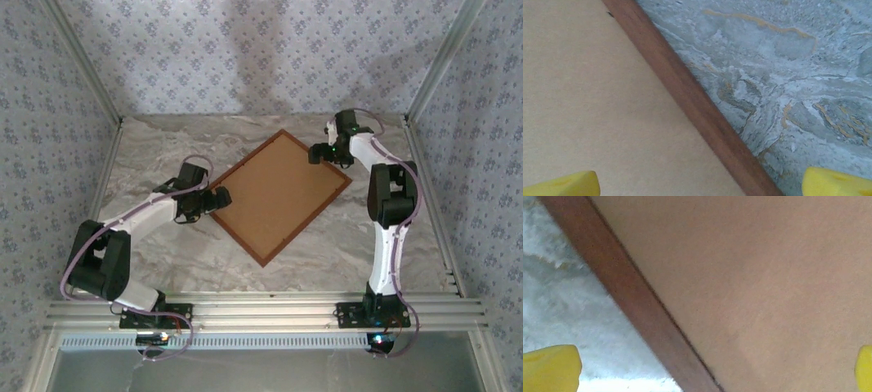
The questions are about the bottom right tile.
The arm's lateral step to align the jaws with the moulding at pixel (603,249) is 2 inches to the left.
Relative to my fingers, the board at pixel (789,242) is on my right.
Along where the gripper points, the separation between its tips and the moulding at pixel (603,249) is 2 inches.
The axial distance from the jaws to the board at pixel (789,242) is 3 inches.
